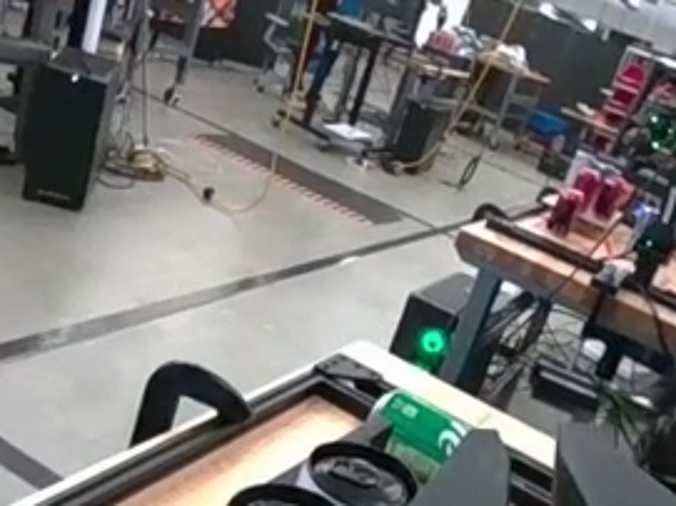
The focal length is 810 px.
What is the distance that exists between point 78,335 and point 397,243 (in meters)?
2.357

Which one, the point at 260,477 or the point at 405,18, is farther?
the point at 405,18

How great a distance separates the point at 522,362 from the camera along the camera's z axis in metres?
2.859

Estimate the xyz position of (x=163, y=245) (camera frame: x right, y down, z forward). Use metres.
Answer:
(-0.743, -0.024, 3.633)

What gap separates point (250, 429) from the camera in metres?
0.760

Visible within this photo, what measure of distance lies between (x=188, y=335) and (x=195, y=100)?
3.478m

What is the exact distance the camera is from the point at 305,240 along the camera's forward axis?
4248mm

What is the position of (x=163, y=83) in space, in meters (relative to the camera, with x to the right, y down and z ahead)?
(-1.224, -1.197, 6.109)

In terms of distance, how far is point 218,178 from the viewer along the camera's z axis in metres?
4.776

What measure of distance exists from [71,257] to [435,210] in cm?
274.9

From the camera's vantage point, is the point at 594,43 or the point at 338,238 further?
the point at 594,43

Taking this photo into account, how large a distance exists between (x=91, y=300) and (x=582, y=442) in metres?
2.999

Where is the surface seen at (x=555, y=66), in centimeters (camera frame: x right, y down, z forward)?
(148.7, -127.4, 550.8)

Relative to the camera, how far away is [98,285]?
121.47 inches

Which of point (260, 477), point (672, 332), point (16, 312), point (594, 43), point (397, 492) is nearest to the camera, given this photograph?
point (397, 492)

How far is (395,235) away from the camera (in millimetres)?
4816

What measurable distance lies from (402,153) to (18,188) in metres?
2.847

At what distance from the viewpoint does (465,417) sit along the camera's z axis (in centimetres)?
89.1

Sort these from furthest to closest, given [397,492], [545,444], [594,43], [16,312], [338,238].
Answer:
[594,43] > [338,238] > [16,312] > [545,444] > [397,492]

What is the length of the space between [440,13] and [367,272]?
244.2 cm

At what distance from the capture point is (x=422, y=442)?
2.456 ft

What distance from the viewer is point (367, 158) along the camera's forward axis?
6.042 m
